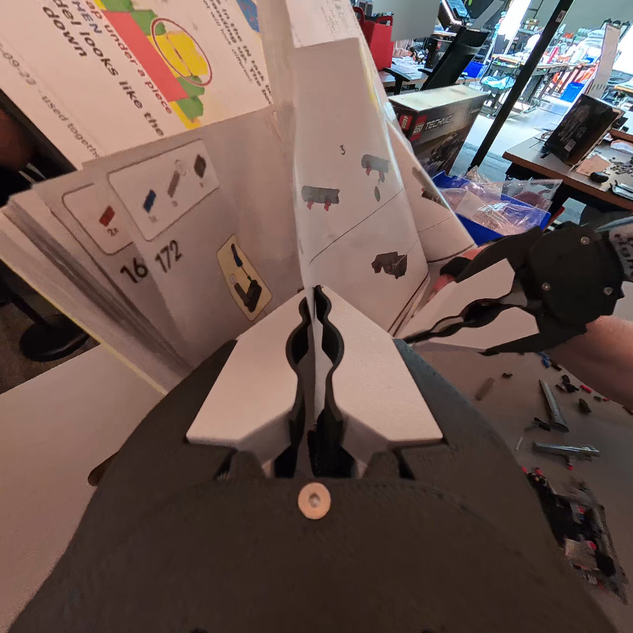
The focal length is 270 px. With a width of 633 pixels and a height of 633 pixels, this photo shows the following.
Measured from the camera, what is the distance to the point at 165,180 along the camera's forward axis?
101 millimetres

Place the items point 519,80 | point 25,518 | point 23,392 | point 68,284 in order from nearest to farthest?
point 68,284
point 25,518
point 23,392
point 519,80

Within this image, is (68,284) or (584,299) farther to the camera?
(584,299)

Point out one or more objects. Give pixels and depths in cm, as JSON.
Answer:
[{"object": "instruction booklet", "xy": [192, 260], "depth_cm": 11.3}, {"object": "lego box", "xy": [441, 123], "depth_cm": 53.9}, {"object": "large printed sheet", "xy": [137, 51], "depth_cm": 11.9}]

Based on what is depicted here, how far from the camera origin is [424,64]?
8.575 feet

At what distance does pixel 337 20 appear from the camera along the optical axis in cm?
27.6

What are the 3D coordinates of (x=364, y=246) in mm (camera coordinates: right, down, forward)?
(34, -49, 185)

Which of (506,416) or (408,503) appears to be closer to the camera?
(408,503)

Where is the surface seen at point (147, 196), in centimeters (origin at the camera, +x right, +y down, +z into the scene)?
(-6.1, -4.4, 9.6)

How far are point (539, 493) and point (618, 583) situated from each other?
0.09 m

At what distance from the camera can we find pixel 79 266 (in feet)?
0.29

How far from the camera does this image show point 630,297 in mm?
638

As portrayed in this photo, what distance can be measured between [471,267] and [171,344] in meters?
0.21

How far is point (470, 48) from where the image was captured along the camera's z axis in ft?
6.00

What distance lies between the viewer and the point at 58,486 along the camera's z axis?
0.28m

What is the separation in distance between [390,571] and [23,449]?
1.436ft

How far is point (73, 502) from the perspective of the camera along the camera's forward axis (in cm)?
27.4

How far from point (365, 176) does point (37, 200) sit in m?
0.16
